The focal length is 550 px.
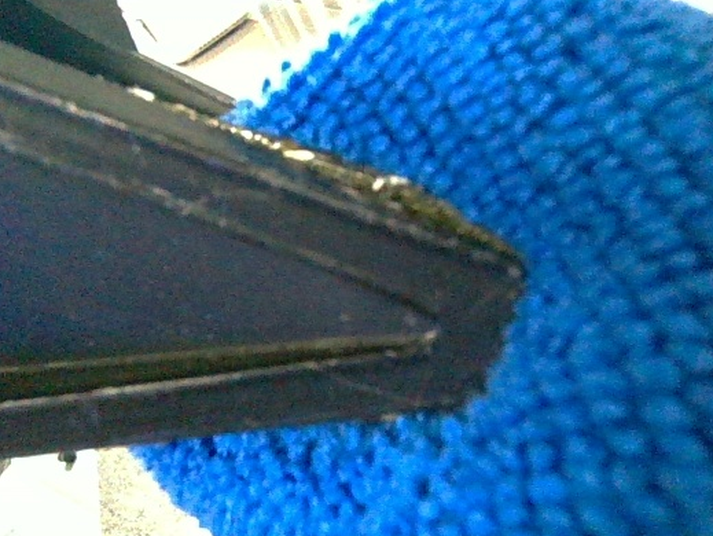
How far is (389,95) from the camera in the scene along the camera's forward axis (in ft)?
0.234

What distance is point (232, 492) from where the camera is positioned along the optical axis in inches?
2.88

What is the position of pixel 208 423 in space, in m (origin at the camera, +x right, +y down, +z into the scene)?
(-0.016, 0.017, 0.060)

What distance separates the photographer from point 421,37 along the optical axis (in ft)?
0.237

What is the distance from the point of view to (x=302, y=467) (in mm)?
69

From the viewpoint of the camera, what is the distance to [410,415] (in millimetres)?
67

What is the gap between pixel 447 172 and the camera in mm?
68

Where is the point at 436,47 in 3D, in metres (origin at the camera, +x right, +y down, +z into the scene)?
(0.010, -0.029, 0.071)

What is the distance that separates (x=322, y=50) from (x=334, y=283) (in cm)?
3.6

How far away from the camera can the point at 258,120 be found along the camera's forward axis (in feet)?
0.252

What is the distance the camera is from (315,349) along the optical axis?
6.0 centimetres

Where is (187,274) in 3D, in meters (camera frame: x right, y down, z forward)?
(-0.017, 0.001, 0.054)

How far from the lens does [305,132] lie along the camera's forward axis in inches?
2.94
